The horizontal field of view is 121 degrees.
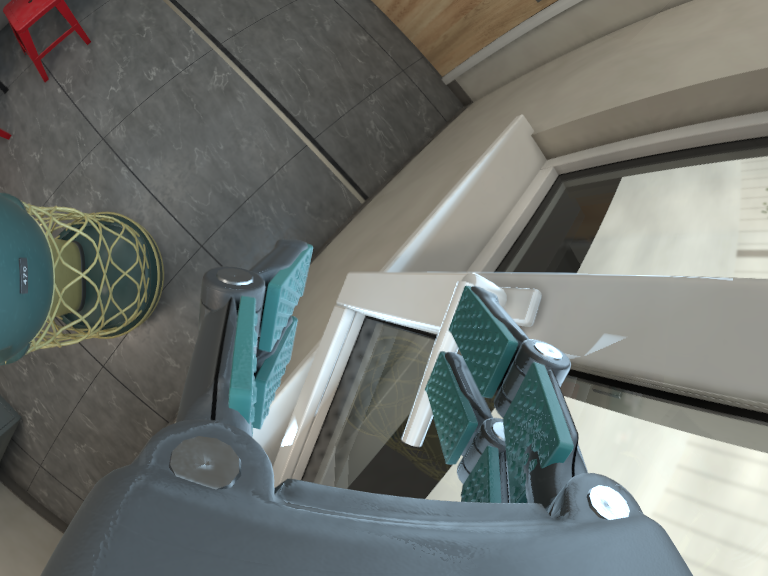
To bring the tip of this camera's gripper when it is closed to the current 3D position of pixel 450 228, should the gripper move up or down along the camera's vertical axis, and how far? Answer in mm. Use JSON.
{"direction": "up", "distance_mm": 150}

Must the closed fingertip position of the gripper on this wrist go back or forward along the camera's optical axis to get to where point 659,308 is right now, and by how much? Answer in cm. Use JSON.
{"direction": "forward", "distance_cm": 3.4}

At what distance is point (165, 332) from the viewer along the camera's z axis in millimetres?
1529

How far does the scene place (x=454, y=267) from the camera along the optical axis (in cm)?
78.5

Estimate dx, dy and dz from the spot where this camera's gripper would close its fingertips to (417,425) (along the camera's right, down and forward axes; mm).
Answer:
(26, 75, 109)

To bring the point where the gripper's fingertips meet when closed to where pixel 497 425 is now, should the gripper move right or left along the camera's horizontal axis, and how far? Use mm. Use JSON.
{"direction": "right", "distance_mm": 39}

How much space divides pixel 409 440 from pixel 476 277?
0.123 meters

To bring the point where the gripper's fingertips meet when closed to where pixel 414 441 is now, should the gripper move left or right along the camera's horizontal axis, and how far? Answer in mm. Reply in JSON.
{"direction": "right", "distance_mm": 25}

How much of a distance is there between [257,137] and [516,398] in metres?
1.907

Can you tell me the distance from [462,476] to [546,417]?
53 millimetres

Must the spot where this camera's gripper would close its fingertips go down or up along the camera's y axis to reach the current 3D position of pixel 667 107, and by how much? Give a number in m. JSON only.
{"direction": "up", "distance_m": 0.402}

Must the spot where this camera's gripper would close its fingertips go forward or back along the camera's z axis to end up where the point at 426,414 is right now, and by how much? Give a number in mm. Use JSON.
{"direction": "forward", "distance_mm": 110}

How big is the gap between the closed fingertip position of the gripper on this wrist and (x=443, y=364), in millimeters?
32

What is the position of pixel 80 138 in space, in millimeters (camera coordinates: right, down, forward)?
(-1526, -752, 1264)

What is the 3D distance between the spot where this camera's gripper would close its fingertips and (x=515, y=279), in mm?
187

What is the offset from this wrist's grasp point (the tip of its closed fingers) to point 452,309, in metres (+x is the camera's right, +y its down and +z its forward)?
(0.051, -0.005, 0.121)

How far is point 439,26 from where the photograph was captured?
1790mm

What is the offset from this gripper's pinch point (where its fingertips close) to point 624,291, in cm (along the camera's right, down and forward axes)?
(14.9, -1.8, 5.9)

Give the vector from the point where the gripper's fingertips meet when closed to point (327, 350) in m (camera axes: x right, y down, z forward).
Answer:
(-0.087, 0.081, 0.444)

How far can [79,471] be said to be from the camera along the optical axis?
4.220 feet
